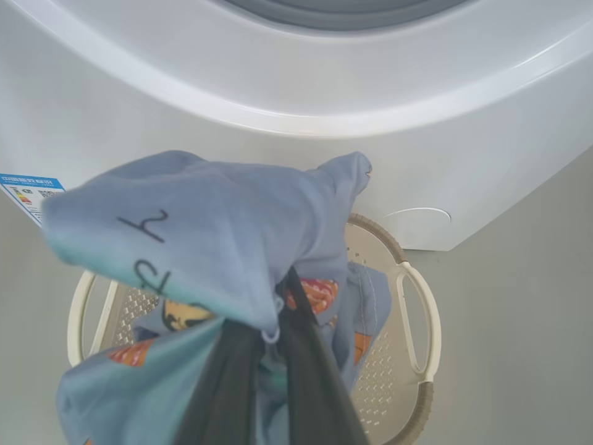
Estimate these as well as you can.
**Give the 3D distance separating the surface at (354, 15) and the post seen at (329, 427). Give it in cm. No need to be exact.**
not in the image

**Locate a blue sticker with one point.**
(29, 188)

**how far away is the surface at (398, 151) from the camera in this shot
Give it in cm. No need to be exact.**
27 cm

